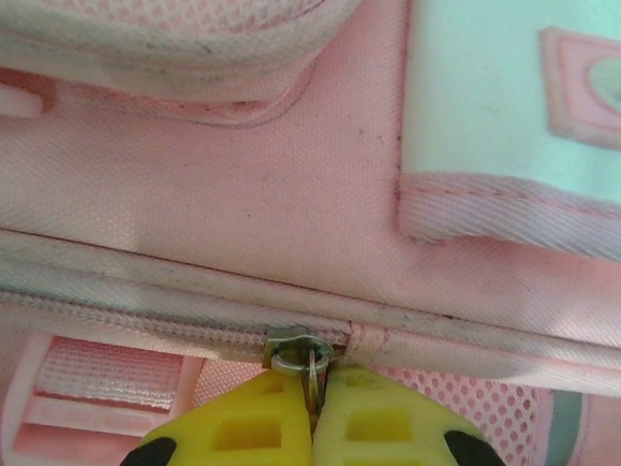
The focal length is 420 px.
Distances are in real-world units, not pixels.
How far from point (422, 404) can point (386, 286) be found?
0.021 m

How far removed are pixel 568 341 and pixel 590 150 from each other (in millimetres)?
38

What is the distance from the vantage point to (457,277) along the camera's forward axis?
3.24 inches

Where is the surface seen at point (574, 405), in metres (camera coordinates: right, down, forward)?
(0.067, 0.043, 0.105)

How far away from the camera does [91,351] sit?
3.54 inches

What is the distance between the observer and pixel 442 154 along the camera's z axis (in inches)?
2.98

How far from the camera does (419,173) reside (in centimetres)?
7.7

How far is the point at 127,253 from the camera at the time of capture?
7.9cm

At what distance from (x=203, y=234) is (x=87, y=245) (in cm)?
2.1

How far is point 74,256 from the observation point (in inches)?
3.04

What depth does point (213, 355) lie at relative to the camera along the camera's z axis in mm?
85

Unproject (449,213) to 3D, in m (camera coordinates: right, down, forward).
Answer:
(0.025, -0.004, 0.074)

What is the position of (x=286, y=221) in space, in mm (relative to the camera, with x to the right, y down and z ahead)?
(-4, -2, 78)

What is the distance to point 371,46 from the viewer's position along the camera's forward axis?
0.084 metres

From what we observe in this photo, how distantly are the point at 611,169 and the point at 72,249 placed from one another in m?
0.100

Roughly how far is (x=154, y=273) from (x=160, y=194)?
15 millimetres

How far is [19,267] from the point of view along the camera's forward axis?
7.8cm
